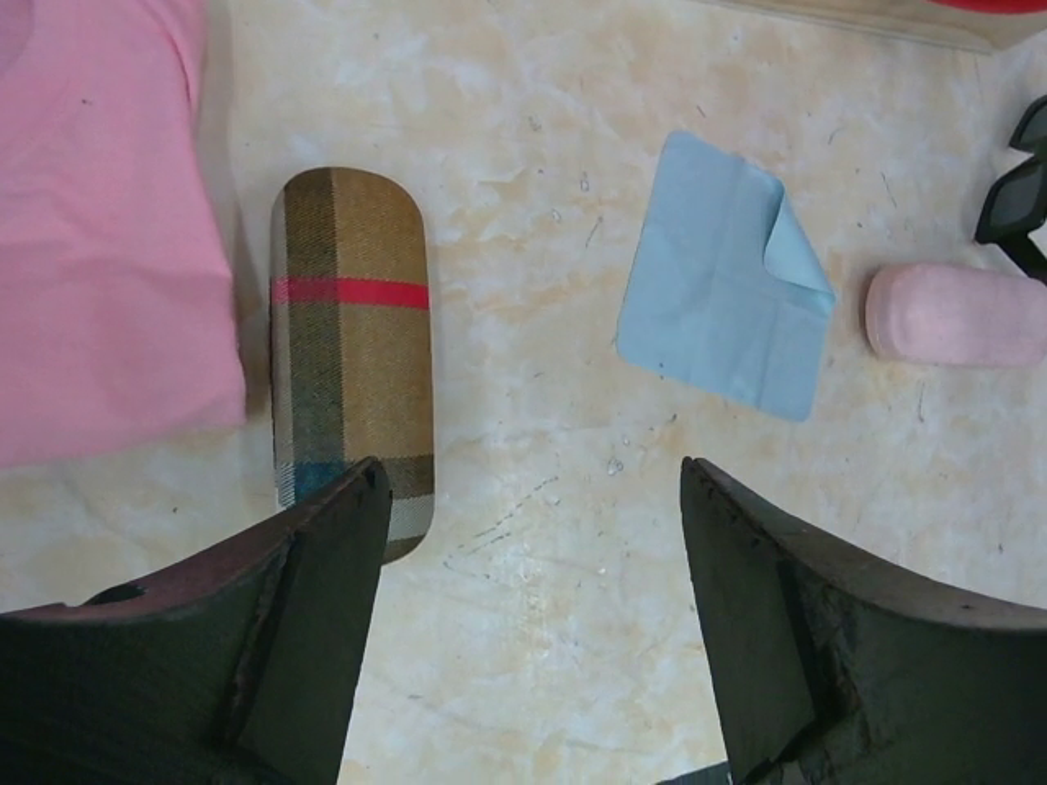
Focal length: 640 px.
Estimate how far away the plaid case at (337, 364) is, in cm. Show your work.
Real size: about 6.1 cm
Opposite edges: (270, 366), (432, 362)
Size in the image = sqrt((432 - 270)^2 + (366 - 362)^2) = 162 px
Depth = focal length * real size / size in the image = 640 * 6.1 / 162 = 24.1 cm
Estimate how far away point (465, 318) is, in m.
0.30
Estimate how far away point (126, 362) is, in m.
0.22
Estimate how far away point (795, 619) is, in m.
0.08
